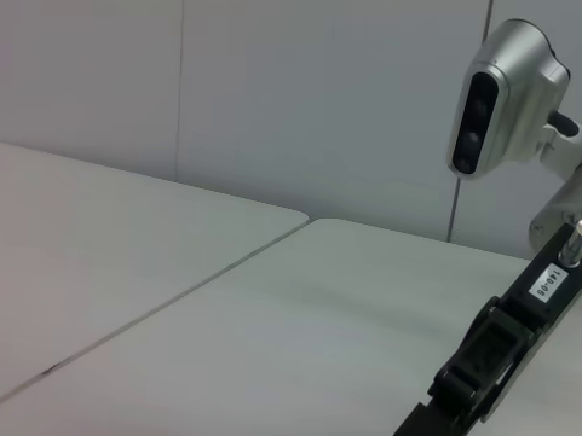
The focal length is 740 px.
(1) Need the camera-distance difference: point (189,254) minus point (414,333). Reply in plain English.
Solution: I'd say 12.5 cm.
(2) Straight-line distance, point (180,40) to point (414,333)? Reply in plain English.
Solution: Somewhere around 51.4 cm.
(3) Range to point (524,318)? Reply in plain English.
Solution: Point (524,318) sits about 37.2 cm away.
(4) Give the depth of point (346,286) relative to the camera. Reply in plain English.
Solution: It's about 69.0 cm away.
(5) What's the distance to point (362,46) from the camera position? Reply in plain English.
Solution: Approximately 84.3 cm.
(6) Looking at this photo, what's the depth of point (1,10)? Reply in plain English.
Solution: Looks like 101.4 cm.
(7) Between point (362,46) and point (1,10), what's the distance? Reply in plain English.
Solution: My estimate is 50.3 cm.
